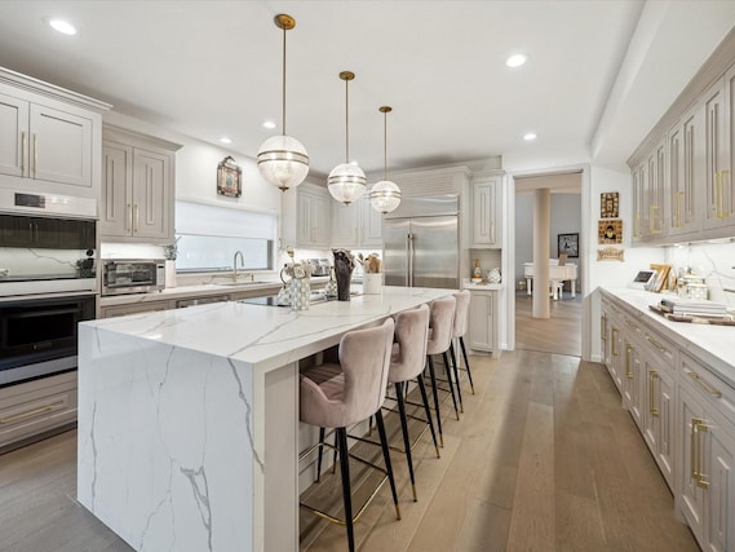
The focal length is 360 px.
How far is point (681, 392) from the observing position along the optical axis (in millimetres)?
1823

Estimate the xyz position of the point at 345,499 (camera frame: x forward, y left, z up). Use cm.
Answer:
(152, 10, -94)

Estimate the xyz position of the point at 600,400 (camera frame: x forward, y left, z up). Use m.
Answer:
(3.39, -2.09, -1.12)

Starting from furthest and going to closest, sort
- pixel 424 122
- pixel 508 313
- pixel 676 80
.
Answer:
1. pixel 508 313
2. pixel 424 122
3. pixel 676 80

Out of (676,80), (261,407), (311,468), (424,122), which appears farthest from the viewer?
(424,122)

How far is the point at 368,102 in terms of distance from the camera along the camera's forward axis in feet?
10.9

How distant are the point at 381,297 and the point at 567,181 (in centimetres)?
580

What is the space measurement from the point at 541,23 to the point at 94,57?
9.85ft

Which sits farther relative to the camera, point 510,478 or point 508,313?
point 508,313

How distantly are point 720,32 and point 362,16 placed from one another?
71.8 inches

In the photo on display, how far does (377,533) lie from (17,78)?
3483 mm

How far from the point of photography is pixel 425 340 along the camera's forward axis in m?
2.24

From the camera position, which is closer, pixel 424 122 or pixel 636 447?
pixel 636 447

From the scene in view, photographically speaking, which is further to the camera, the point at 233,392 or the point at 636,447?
the point at 636,447

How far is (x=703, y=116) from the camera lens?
2321 millimetres

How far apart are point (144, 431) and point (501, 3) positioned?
2.82 meters

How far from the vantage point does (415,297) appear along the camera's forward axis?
2.99 metres

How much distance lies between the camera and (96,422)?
5.54 feet

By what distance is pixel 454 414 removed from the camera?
3.06m

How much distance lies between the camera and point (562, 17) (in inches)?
86.2

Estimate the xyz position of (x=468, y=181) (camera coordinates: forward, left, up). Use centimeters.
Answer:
(512, -139, 131)

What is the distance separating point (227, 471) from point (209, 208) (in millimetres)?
3870

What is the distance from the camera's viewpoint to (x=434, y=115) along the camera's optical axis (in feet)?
11.9
